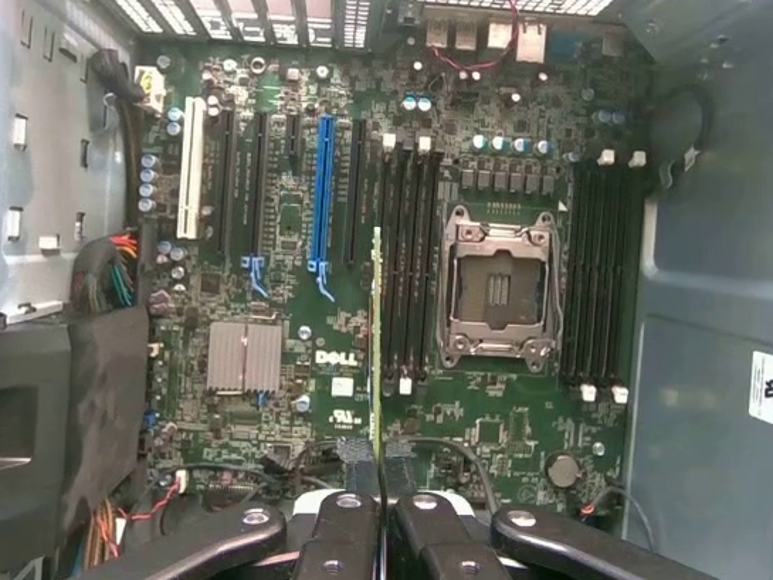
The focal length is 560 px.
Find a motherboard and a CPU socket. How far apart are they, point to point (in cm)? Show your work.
Motherboard: at (363, 214), depth ~ 35.6 cm
CPU socket: at (495, 309), depth ~ 35.7 cm
Offset across the image ~ 10.4 cm
Depth offset = 35.7 - 35.6 = 0.1 cm
Distance = sqrt(offset across the image**2 + depth offset**2) = sqrt(10.4**2 + 0.1**2) = 10.4 cm
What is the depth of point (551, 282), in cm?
35.8
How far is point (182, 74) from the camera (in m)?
0.35
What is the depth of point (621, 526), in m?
0.36
